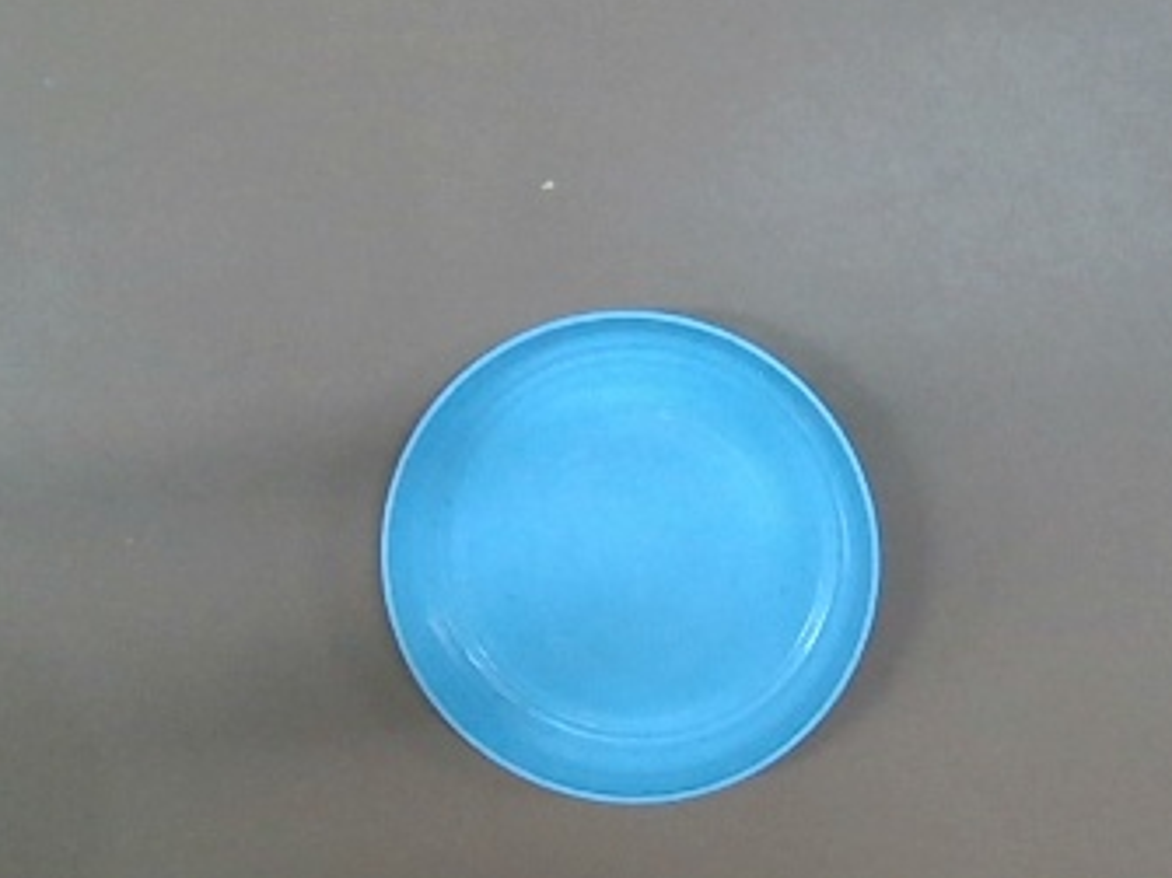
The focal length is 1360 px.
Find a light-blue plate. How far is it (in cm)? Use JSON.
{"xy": [631, 512], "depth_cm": 55.1}
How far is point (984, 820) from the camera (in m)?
0.566
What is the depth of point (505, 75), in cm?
54.4
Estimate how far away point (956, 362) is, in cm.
54.7
